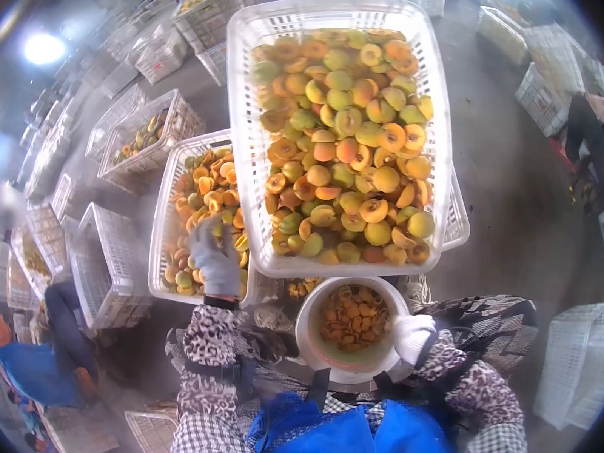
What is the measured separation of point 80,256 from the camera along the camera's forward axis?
2.699 ft

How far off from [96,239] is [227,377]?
1.14 m

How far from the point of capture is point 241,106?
352mm

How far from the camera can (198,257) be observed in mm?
352

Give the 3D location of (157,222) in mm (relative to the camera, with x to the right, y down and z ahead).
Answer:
(-454, -16, 631)

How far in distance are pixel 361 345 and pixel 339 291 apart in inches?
7.60

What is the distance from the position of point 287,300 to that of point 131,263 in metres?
0.70

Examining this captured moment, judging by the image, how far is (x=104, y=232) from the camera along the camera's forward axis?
2.412 feet

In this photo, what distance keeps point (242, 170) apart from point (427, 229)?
1.100ft

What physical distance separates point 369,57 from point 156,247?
2.463ft

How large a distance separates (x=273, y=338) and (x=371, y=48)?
722 millimetres

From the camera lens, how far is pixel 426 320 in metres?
0.37

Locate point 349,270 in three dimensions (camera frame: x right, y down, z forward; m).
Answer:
(0.089, 0.082, 0.427)

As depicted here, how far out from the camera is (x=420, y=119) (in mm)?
344

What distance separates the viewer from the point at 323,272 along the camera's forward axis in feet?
1.44

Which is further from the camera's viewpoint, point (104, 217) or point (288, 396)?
point (104, 217)

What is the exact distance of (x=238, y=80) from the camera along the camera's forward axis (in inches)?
13.00

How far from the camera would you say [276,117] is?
0.44 m

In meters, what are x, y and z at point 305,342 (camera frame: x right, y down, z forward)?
(0.011, 0.287, 0.526)

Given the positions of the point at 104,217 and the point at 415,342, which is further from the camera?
the point at 104,217
